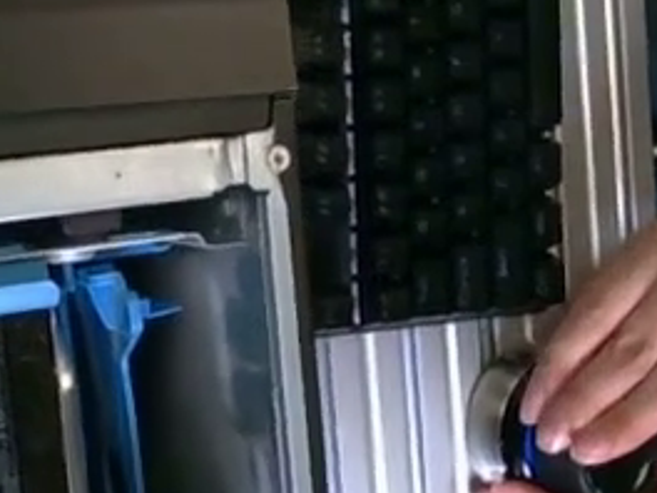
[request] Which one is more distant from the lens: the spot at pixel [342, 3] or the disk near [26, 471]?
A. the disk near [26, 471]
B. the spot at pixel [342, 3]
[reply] B. the spot at pixel [342, 3]
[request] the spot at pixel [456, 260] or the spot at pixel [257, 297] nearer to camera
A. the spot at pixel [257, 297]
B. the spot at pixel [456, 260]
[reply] A. the spot at pixel [257, 297]
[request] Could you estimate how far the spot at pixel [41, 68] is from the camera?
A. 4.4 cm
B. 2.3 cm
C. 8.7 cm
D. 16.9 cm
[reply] D. 16.9 cm
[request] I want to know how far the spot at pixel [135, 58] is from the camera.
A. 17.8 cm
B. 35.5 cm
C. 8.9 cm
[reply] A. 17.8 cm
